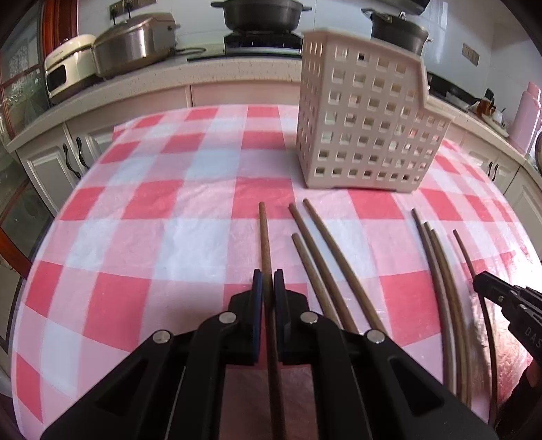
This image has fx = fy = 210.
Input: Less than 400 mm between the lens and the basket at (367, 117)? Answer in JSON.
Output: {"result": true}
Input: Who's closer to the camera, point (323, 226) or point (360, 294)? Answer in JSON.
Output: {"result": "point (360, 294)"}
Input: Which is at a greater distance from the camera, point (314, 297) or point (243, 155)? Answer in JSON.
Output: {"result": "point (243, 155)"}
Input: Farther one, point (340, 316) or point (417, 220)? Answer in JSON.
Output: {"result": "point (417, 220)"}
